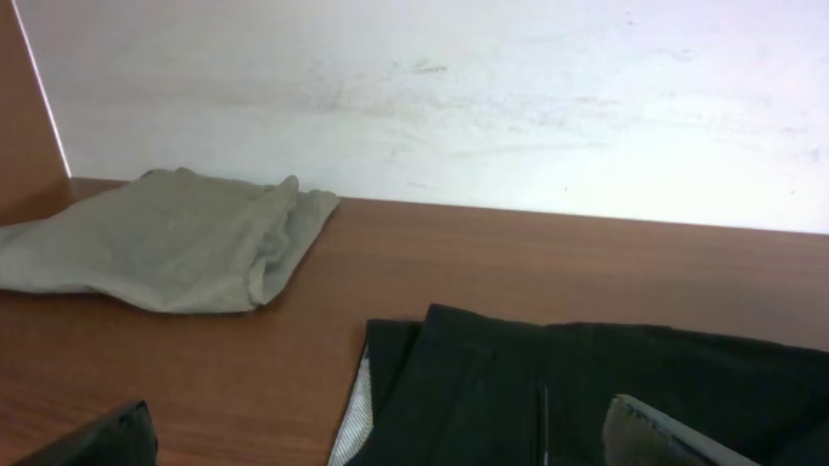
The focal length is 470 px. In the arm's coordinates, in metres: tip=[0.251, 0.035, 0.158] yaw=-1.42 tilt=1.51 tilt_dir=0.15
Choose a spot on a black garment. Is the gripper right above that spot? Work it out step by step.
Black garment: at (469, 367)
Going straight down, the gripper lands: below the picture
Gap right in the picture: about 0.071 m
Gap up in the picture: about 0.201 m
Picture right, in the arm's axes = (cos(yaw), sin(yaw)) = (cos(-1.42), sin(-1.42)) = (0.150, -0.989)
Picture up, in the arm's axes = (-sin(yaw), cos(yaw)) = (0.989, 0.150)
Move = gap right * picture right + gap up * picture up = 0.071 * (0.150, -0.989) + 0.201 * (0.989, 0.150) = (0.209, -0.040) m
Goal = tip + move = (0.251, 0.035) + (0.209, -0.040) = (0.460, -0.005) m
Distance to move = sqrt(0.209^2 + (-0.040)^2) = 0.213 m
Lined up (within 0.02 m)? 0.213 >= 0.02, so no
